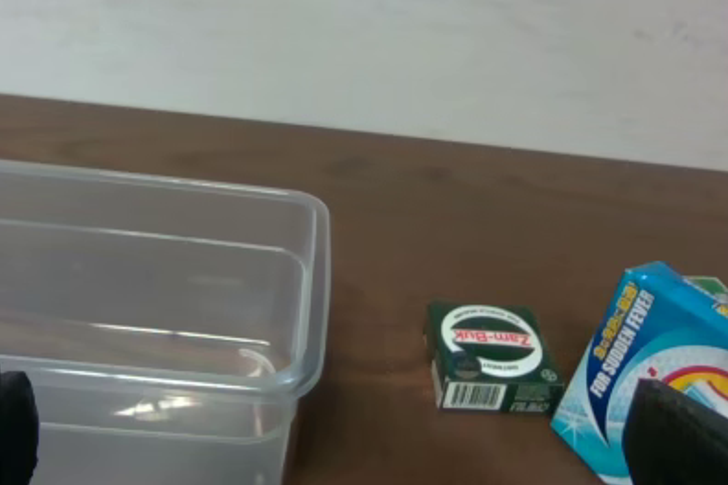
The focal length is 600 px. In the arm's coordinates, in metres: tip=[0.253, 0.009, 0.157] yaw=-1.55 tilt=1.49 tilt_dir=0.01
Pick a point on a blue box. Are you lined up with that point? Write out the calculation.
Blue box: at (719, 384)
Going straight down, the gripper lands: below the picture
Error right in the picture ≈ 0.162 m
Error up in the picture ≈ 0.108 m
Picture right, in the arm's axes = (cos(yaw), sin(yaw)) = (cos(-1.55), sin(-1.55)) = (0.021, -1.000)
Picture up, in the arm's axes = (-sin(yaw), cos(yaw)) = (1.000, 0.021)
Move = error right · picture right + error up · picture up = 0.162 · (0.021, -1.000) + 0.108 · (1.000, 0.021) = (0.111, -0.160) m
New position = tip + move = (0.253, 0.009) + (0.111, -0.160) = (0.364, -0.151) m
Length of the move = √(0.111² + (-0.160)²) = 0.195 m
Lined up (within 0.02 m)? 0.195 ≥ 0.02, so no
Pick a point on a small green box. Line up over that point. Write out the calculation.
Small green box: at (493, 355)
Going straight down, the gripper lands: below the picture
Error right in the picture ≈ 0.096 m
Error up in the picture ≈ 0.176 m
Picture right, in the arm's axes = (cos(yaw), sin(yaw)) = (cos(-1.55), sin(-1.55)) = (0.021, -1.000)
Picture up, in the arm's axes = (-sin(yaw), cos(yaw)) = (1.000, 0.021)
Move = error right · picture right + error up · picture up = 0.096 · (0.021, -1.000) + 0.176 · (1.000, 0.021) = (0.178, -0.092) m
New position = tip + move = (0.253, 0.009) + (0.178, -0.092) = (0.431, -0.083) m
Length of the move = √(0.178² + (-0.092)²) = 0.200 m
Lined up before the move (within 0.02 m)? 0.200 ≥ 0.02, so no
